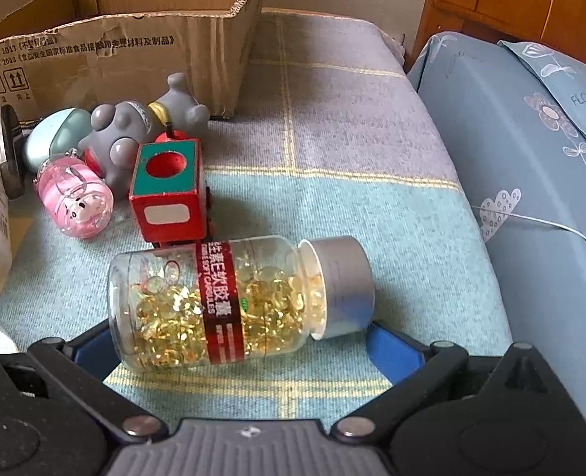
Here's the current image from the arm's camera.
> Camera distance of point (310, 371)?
The camera is 14.1 cm from point (310, 371).
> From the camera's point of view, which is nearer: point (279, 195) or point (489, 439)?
Point (489, 439) is nearer the lens.
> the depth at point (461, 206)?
21.3 cm from the camera.
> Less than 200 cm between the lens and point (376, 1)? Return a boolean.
true
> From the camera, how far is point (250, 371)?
13.8 cm from the camera.
